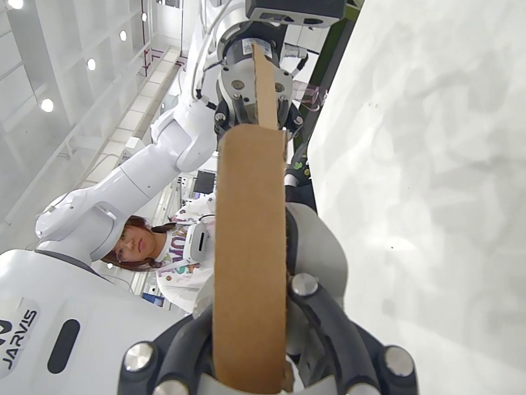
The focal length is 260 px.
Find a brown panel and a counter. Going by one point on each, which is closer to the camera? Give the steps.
Brown panel: pixel (249, 273), depth ≈ 7.6 cm
Counter: pixel (480, 164), depth ≈ 21.4 cm
Comparison: 7.6 < 21.4
Closer to the camera: brown panel
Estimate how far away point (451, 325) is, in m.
0.224
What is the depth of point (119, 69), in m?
5.548
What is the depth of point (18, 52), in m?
3.433
